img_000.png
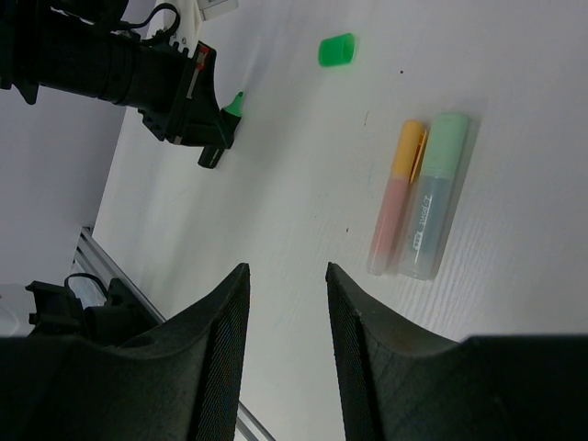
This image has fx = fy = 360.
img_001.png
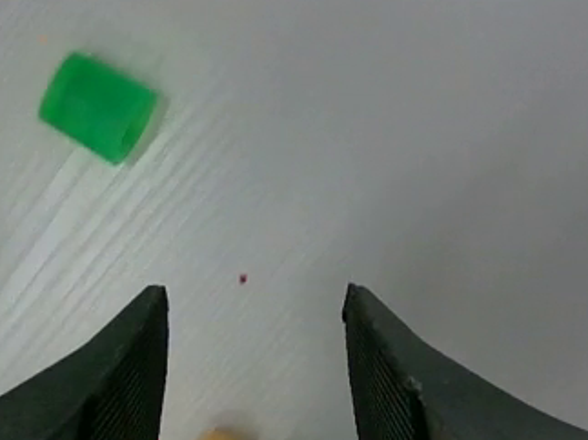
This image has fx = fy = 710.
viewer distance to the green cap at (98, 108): 222 mm.
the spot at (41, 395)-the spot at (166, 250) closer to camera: The spot at (41, 395).
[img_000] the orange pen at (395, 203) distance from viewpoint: 265 mm.
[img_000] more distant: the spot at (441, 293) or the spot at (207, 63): The spot at (207, 63).
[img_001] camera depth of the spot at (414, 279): 232 mm.
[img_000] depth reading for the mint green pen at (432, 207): 250 mm.
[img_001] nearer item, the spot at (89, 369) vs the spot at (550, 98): The spot at (89, 369).
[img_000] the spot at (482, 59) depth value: 252 mm.
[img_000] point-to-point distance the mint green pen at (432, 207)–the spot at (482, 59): 111 mm.
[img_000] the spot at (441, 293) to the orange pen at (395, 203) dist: 71 mm.
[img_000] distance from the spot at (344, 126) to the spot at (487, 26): 128 mm.
